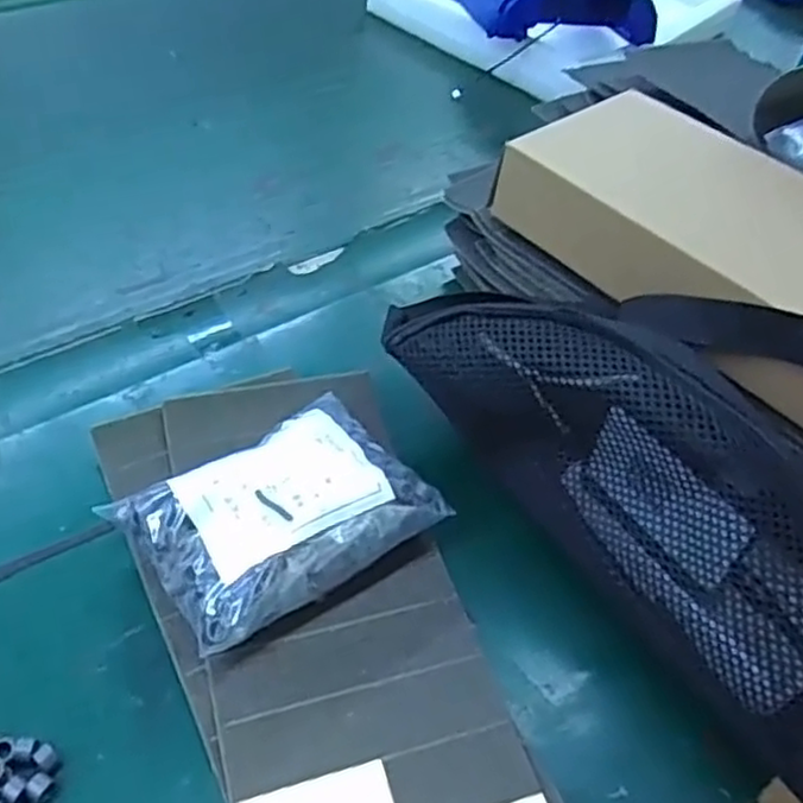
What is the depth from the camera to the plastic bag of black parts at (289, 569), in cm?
39.9
